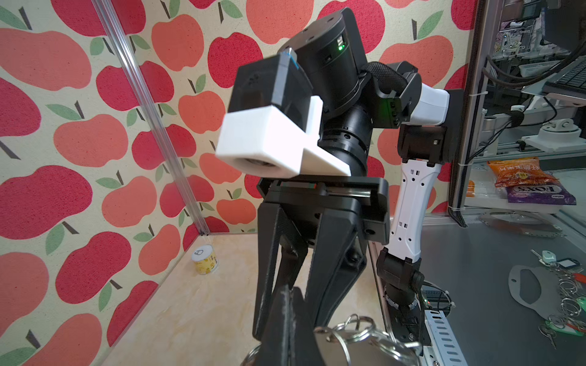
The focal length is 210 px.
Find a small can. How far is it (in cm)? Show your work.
Location: (204, 257)
Edge pixels: (199, 247), (210, 272)
Size in pixels = √((210 − 199)² + (272 − 247)²) = 27 px
Physical size ≈ 9.2 cm
Depth = focal length × physical size / size in pixels = 210 × 9.2 / 27 = 71.6 cm
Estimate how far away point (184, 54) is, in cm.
66.5
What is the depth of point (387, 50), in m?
0.562
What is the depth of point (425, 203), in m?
0.416
